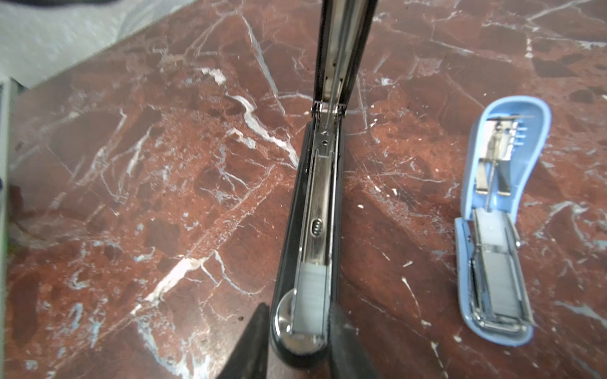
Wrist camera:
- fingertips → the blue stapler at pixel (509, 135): 14 centimetres
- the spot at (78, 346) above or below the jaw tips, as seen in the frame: below
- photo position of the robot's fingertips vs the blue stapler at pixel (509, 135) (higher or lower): lower
